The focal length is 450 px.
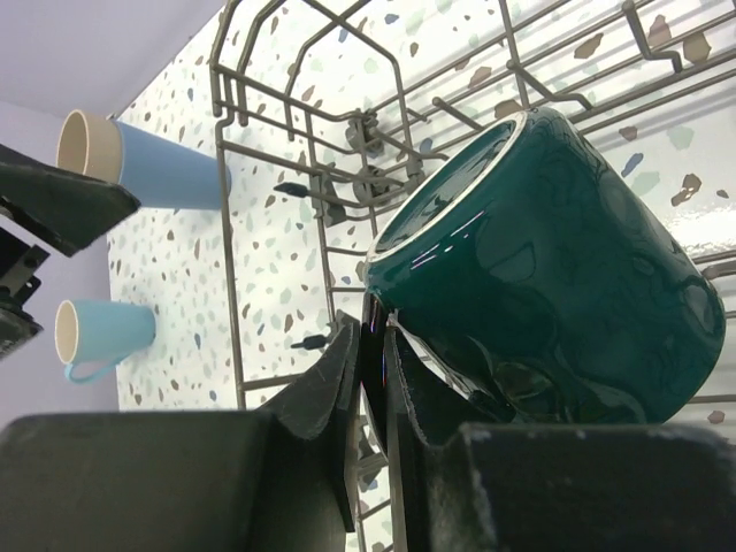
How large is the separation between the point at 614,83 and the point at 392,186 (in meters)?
0.173

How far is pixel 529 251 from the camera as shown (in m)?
0.112

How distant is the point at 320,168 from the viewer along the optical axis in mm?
337

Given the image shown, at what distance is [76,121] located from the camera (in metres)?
0.440

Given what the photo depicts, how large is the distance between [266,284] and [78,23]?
0.447 meters

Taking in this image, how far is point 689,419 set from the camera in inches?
10.01

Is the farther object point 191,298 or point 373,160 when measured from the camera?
point 191,298

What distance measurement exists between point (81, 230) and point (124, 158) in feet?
0.851

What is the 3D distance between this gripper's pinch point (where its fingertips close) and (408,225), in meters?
0.041

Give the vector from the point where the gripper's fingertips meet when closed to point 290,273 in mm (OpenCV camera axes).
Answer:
(-88, -28, 318)

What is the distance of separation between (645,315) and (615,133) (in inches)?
8.16

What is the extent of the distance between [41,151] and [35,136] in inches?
1.01

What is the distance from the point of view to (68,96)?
0.731 meters

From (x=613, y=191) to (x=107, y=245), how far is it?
842 millimetres

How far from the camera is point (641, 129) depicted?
0.273 meters

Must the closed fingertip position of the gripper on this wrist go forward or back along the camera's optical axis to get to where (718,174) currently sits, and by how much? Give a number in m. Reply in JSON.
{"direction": "forward", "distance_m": 0.099}

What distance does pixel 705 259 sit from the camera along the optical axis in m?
0.249

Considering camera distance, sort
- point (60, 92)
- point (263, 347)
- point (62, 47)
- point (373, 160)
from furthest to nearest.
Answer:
point (60, 92)
point (62, 47)
point (263, 347)
point (373, 160)

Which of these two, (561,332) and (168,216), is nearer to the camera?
(561,332)

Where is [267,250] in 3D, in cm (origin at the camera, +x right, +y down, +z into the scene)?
(-11.9, -3.6, 49.2)

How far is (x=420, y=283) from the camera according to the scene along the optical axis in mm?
123

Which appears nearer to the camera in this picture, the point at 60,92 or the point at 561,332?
the point at 561,332

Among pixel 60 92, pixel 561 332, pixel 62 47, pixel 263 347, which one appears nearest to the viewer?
pixel 561 332

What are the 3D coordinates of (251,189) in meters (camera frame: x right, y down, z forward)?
(-0.143, -0.106, 0.512)

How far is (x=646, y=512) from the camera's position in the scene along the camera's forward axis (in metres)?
0.030

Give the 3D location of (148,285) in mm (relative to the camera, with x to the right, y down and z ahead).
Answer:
(-335, 4, 661)

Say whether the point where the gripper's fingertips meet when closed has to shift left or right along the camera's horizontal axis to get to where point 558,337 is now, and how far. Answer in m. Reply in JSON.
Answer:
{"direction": "right", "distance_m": 0.049}
